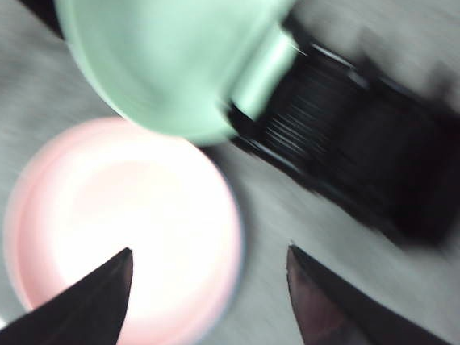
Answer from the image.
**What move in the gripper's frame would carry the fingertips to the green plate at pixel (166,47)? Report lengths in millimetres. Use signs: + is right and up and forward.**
(-34, 59, 206)

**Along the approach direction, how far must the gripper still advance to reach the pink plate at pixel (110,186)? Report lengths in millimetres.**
217

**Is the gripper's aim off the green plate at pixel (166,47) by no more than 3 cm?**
No.

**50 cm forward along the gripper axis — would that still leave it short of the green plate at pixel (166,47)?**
No.

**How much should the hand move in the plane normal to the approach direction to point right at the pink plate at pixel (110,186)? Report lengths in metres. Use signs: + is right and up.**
(-0.094, -0.068)

